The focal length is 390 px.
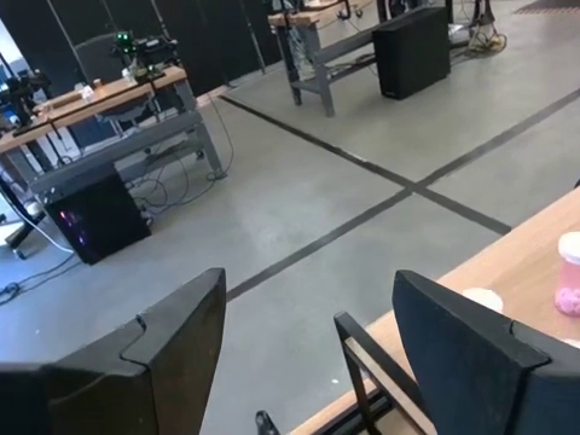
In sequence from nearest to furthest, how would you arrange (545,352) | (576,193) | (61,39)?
1. (545,352)
2. (576,193)
3. (61,39)

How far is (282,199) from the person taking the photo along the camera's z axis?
2554mm

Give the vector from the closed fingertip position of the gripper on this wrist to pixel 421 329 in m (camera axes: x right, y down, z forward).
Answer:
(0.022, 0.006, -0.020)

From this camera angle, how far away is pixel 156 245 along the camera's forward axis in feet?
8.233

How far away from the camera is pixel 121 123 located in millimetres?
2919

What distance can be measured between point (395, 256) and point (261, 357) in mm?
770

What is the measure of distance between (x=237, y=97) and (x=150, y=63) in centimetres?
246.1

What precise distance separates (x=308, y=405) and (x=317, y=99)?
126.43 inches

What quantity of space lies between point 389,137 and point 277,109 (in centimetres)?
156.6

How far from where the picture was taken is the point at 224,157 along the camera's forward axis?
3.387 m

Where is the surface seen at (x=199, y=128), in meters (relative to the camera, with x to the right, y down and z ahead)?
(-0.687, -0.678, 2.975)

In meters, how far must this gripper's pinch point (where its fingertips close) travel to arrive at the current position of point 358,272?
1.767

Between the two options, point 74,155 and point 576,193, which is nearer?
point 576,193

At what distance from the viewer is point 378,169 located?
99.98 inches

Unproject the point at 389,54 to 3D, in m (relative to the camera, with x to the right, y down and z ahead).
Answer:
(0.824, -1.347, 3.259)

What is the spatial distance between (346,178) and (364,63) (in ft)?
5.376

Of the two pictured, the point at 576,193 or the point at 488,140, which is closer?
the point at 576,193

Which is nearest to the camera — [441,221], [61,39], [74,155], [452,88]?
[441,221]

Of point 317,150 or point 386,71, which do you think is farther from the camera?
point 386,71

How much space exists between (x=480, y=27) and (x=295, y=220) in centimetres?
326.9

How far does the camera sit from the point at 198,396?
3.18 inches

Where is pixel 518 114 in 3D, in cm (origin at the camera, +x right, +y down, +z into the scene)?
(152.8, -69.1, 263.2)

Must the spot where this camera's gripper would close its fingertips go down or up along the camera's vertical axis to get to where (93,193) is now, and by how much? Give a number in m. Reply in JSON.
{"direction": "up", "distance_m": 0.170}

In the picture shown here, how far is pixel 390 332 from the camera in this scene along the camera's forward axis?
0.322 meters

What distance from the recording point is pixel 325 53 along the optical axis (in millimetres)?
3381

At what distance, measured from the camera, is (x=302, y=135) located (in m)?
3.329

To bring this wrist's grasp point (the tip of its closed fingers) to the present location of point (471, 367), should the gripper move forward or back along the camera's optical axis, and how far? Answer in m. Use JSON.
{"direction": "back", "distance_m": 0.038}
